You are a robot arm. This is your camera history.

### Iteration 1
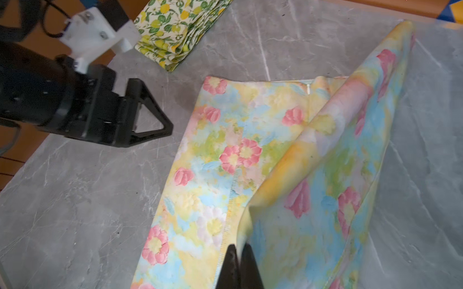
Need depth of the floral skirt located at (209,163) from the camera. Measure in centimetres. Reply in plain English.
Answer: It's about 31.1 cm away.
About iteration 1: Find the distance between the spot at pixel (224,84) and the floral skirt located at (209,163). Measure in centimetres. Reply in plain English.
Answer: Around 14.6 cm, point to point.
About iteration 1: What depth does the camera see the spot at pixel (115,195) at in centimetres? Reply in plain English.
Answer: 33.7 cm.

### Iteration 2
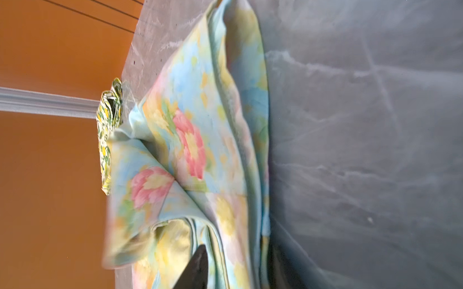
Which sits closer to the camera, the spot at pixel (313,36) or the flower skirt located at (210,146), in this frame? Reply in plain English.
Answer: Looks like the spot at pixel (313,36).
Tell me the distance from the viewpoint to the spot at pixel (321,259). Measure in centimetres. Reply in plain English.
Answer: Estimated at 7.9 cm.

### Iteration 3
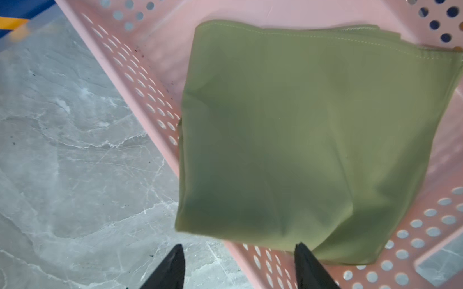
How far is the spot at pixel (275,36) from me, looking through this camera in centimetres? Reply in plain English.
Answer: Maybe 19.6 cm.
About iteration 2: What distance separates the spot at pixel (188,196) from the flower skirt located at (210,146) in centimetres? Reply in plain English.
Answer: Approximately 4.6 cm.
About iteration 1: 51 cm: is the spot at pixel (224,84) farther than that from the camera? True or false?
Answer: False
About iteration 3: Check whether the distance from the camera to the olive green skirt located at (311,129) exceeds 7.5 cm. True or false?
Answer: True
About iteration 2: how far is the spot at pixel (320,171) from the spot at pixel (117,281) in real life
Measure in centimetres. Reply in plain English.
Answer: Estimated: 61.5 cm.
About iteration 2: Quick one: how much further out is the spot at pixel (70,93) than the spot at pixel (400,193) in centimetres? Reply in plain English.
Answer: That's about 53.2 cm.
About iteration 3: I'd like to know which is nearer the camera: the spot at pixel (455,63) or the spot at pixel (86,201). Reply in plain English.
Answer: The spot at pixel (455,63), it seems.
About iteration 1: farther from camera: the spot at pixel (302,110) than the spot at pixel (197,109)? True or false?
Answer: False
